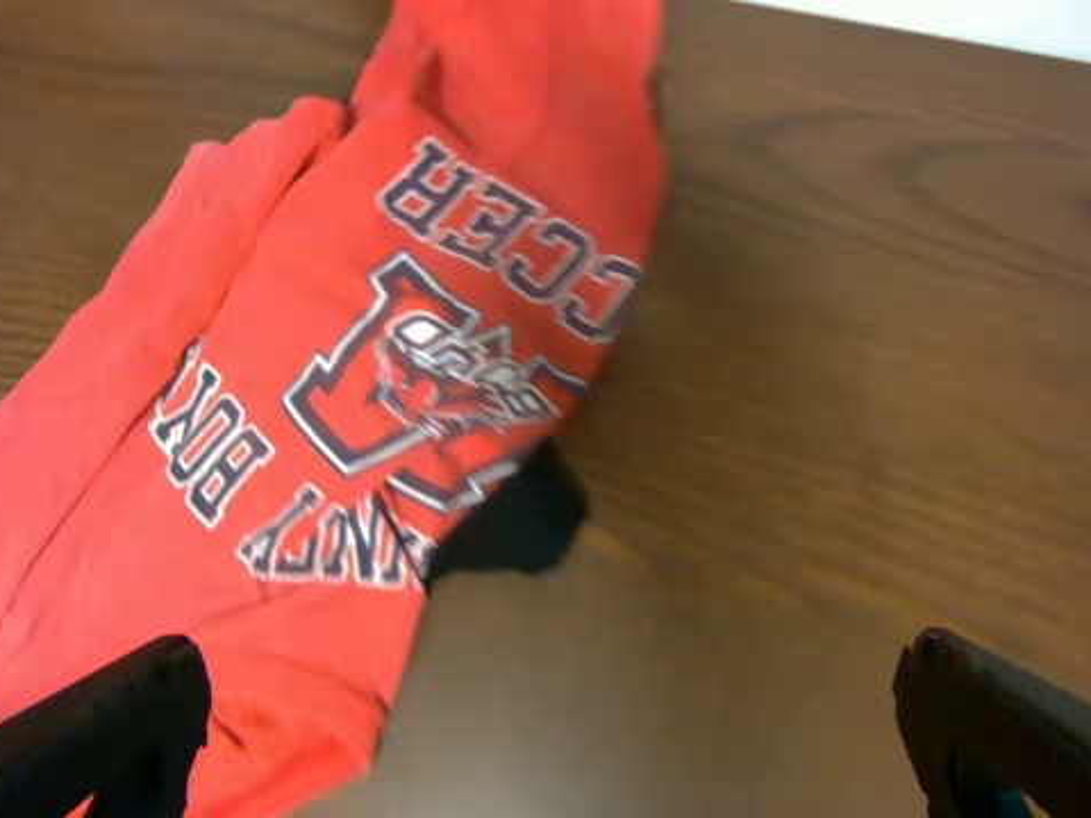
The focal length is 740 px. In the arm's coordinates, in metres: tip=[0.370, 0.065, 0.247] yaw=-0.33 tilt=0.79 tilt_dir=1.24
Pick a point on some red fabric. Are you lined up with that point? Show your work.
Red fabric: pixel (328, 307)
Spot straight below the gripper: (548, 669)
Offset right in the picture ≈ -0.107 m
Offset up in the picture ≈ 0.162 m
Picture right, in the arm's axes = (cos(yaw), sin(yaw)) = (cos(-0.33), sin(-0.33)) = (0.946, -0.324)
Picture up, in the arm's axes = (-sin(yaw), cos(yaw)) = (0.324, 0.946)
Move = offset right · picture right + offset up · picture up = -0.107 · (0.946, -0.324) + 0.162 · (0.324, 0.946) = (-0.049, 0.188) m
New position = tip + move = (0.370, 0.065) + (-0.049, 0.188) = (0.321, 0.253) m
Distance to move = √((-0.049)² + 0.188²) = 0.194 m
Lined up (within 0.02 m)? 0.194 ≥ 0.02, so no
